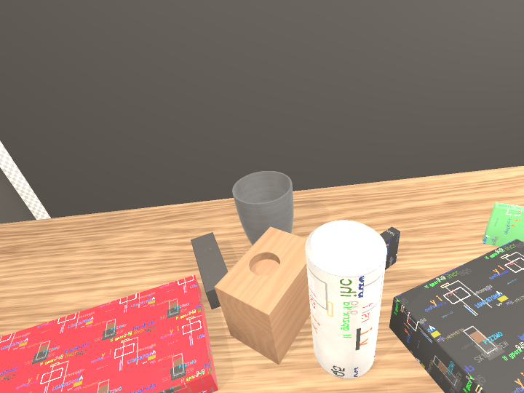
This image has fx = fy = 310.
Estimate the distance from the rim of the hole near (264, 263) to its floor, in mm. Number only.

9

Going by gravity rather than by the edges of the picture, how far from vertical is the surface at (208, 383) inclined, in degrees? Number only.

0

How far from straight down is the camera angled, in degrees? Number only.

56

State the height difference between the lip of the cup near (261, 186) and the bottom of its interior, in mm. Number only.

85

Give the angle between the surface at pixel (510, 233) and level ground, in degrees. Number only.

90

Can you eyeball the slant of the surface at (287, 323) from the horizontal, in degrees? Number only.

90

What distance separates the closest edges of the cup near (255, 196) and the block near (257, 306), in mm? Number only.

23

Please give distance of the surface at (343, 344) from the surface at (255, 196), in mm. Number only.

221

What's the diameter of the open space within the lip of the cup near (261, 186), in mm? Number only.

67

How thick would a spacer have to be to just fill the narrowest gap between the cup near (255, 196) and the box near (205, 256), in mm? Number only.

36

